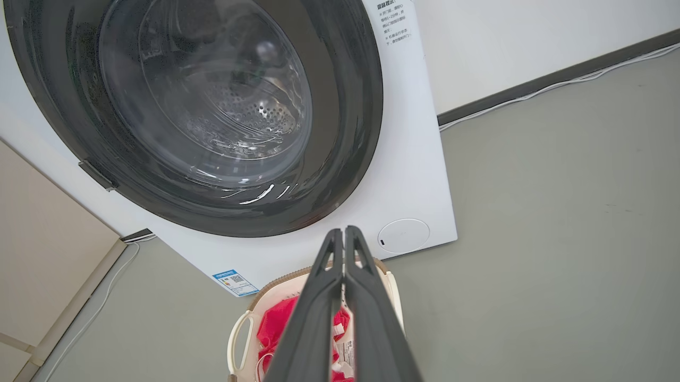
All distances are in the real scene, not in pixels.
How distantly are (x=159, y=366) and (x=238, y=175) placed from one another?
63.6 cm

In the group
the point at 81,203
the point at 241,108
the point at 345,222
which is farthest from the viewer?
the point at 81,203

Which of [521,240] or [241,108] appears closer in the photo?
[241,108]

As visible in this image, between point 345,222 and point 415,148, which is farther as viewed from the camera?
point 345,222

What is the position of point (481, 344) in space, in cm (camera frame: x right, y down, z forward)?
(24.1, 26.3, 43.2)

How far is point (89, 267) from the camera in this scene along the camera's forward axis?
103.2 cm

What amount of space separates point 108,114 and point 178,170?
12.7 centimetres

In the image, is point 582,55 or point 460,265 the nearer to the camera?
point 460,265

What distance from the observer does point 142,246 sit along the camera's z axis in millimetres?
1207

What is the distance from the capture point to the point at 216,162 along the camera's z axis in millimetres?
464

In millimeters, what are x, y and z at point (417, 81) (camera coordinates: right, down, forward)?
(107, -147, 357)

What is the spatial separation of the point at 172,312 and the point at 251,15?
0.895 m

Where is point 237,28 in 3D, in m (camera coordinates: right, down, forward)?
(-0.136, -0.214, 0.342)

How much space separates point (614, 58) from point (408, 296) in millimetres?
955

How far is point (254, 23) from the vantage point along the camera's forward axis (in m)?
0.328

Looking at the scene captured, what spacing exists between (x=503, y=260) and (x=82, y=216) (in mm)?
1488

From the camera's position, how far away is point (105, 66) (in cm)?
34.3

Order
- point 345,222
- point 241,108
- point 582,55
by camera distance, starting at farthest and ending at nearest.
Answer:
point 582,55
point 345,222
point 241,108

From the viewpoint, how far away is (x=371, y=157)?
390 millimetres

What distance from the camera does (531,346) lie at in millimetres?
399

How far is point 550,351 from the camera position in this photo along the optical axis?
1.259ft

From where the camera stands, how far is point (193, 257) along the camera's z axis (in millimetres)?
597

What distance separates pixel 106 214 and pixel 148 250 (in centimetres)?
23.1
